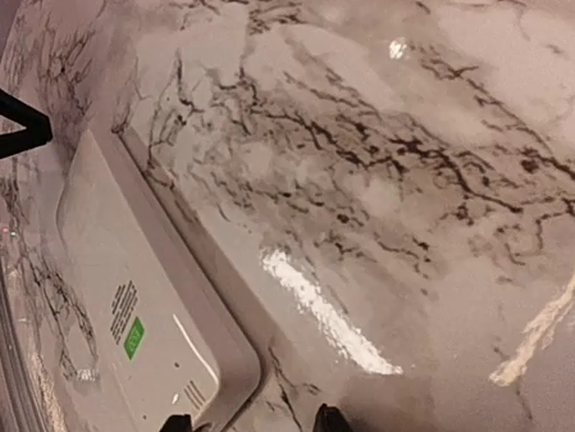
estimated depth of pixel <97, 141> (millimeters)	171
pixel <42, 219>–pixel <434, 28> distance (millimeters)	265
pixel <60, 353> depth (millimeters)	224
line length pixel <60, 353> to pixel <542, 44> (millimeters)	262
